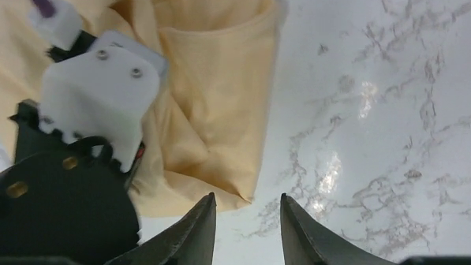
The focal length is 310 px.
Determine the axial distance between the fingertips and the pale yellow-cream cloth t-shirt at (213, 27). I need it in metres. Digits only.
Answer:
0.162
what sideways move puts the gripper in line with the pale yellow-cream cloth t-shirt in metres?
Answer:
left: 0.027
